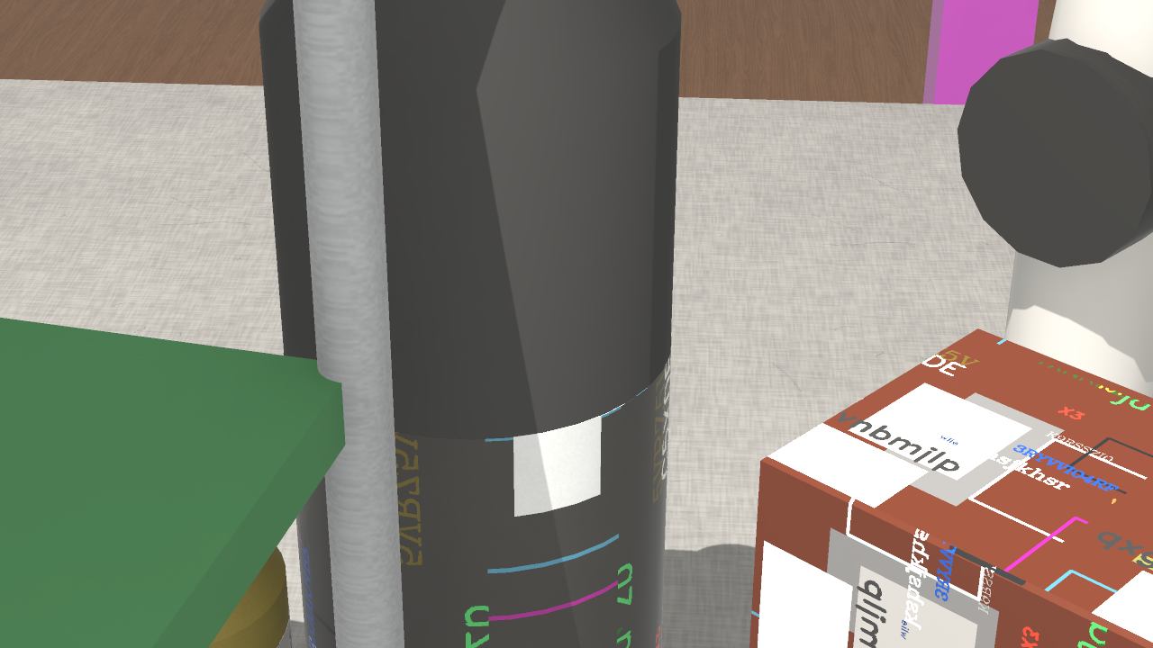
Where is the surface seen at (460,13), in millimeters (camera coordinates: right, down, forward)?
(-22, -59, 369)

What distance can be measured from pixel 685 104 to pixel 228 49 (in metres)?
2.292

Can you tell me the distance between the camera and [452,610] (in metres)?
0.428

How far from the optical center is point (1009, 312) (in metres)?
0.613

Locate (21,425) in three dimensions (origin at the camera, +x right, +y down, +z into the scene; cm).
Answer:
(-10.0, 1.8, 35.2)

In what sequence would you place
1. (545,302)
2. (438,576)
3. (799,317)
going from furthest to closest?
1. (799,317)
2. (438,576)
3. (545,302)

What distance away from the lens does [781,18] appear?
3303 mm

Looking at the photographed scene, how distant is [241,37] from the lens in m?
3.210

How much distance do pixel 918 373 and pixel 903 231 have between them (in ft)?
1.699

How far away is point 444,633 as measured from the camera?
0.431 metres

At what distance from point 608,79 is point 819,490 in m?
0.105

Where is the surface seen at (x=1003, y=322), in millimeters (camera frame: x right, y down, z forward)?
(171, -1, 780)

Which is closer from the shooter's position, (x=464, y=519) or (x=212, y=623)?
(x=212, y=623)

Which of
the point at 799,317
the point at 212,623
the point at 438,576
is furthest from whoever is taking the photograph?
the point at 799,317

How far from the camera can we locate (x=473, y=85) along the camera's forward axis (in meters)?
0.369

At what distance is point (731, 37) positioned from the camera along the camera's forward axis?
126.82 inches

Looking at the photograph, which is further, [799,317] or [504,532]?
[799,317]

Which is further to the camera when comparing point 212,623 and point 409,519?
point 409,519

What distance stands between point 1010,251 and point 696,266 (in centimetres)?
13.6

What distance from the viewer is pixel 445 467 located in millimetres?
410

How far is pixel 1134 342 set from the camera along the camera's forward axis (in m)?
0.586

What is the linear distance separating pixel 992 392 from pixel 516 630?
0.138 meters

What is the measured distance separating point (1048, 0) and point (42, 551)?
10.695ft
